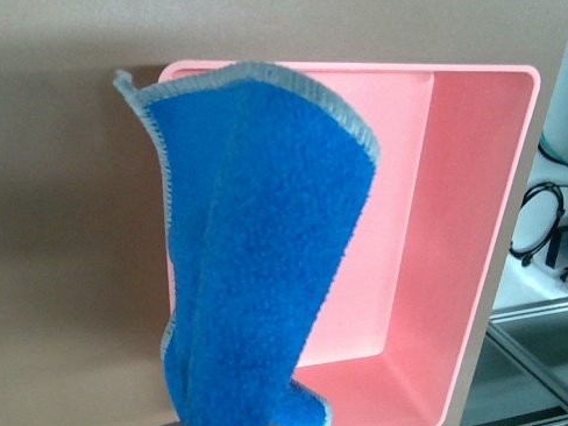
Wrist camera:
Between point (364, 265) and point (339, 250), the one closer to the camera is point (339, 250).
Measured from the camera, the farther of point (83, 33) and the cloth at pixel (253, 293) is point (83, 33).
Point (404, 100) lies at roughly 0.394 m from the camera.
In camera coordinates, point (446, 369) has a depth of 0.404 m.
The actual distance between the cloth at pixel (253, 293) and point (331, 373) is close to 0.407 m.
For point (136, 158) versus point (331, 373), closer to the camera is point (136, 158).
